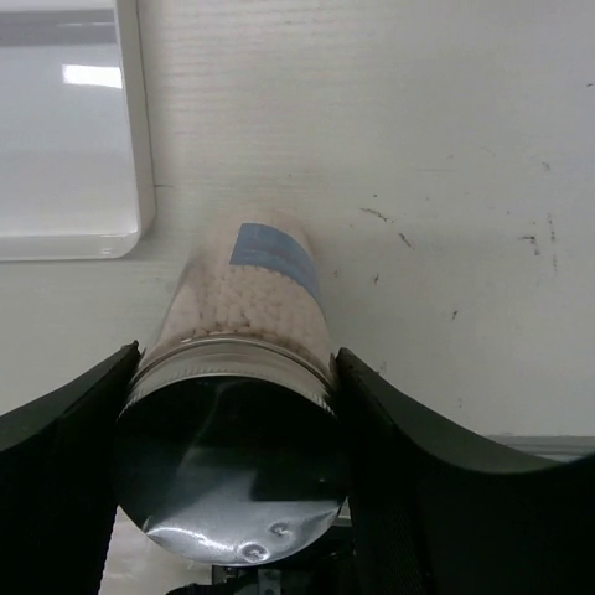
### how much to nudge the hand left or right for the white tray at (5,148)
Left 12.0 centimetres

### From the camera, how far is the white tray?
24.0 centimetres

